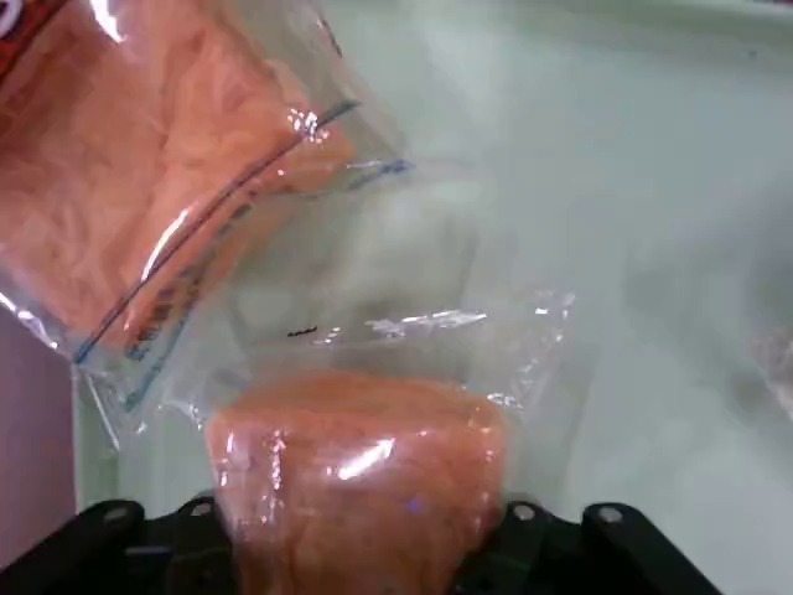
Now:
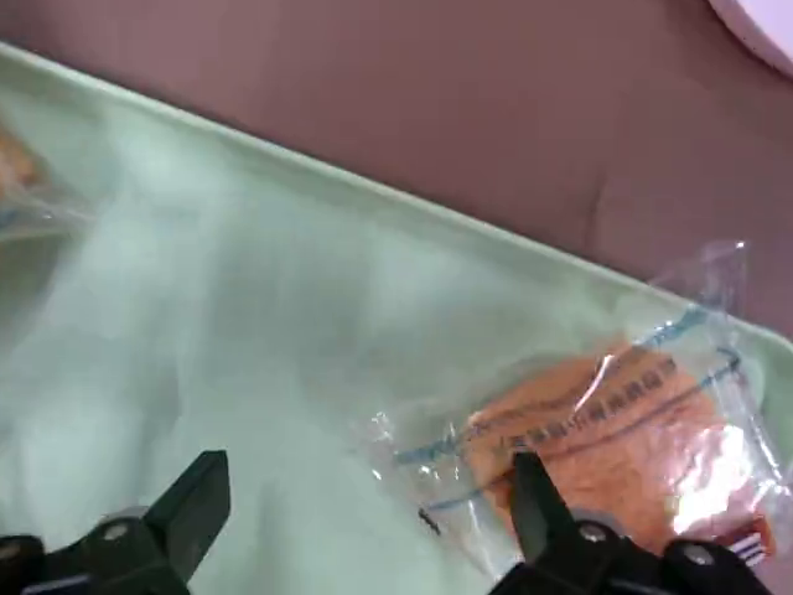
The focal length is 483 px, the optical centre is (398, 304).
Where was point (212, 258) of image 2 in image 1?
[529, 151]
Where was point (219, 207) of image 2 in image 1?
[536, 85]
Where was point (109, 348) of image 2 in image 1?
[418, 269]
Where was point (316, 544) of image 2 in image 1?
[653, 481]
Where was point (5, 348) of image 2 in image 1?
[320, 277]
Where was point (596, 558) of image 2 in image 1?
on the gripper
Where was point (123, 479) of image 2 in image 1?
hidden
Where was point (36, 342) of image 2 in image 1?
[347, 269]
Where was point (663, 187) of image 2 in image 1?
out of view
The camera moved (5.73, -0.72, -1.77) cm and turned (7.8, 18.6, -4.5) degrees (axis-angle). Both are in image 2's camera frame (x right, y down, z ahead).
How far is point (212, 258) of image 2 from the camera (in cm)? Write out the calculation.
Match in image 1: (529, 151)
Lens distortion: small
With the camera's turn undone = (529, 151) rotated by (-7.8, -18.6, 4.5) degrees = (376, 229)
Parallax in x = 376 - 212 = 164 px
Pixels from centre = 376 - 398 = -22 px
Depth = (focal length · move right - pixels from centre · move ahead) / parallax = (483 · 5.73 - (-22) · (-1.77)) / 164 = (2767.59 - 38.94) / 164 = 2728.65 / 164 = 16.6 cm
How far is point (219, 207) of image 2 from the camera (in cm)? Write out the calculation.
Match in image 1: (536, 85)
Lens distortion: small
With the camera's turn undone = (536, 85) rotated by (-7.8, -18.6, 4.5) degrees = (386, 172)
Parallax in x = 386 - 219 = 167 px
Pixels from centre = 386 - 398 = -12 px
Depth = (focal length · move right - pixels from centre · move ahead) / parallax = (483 · 5.73 - (-12) · (-1.77)) / 167 = (2767.59 - 21.24) / 167 = 2746.35 / 167 = 16.4 cm
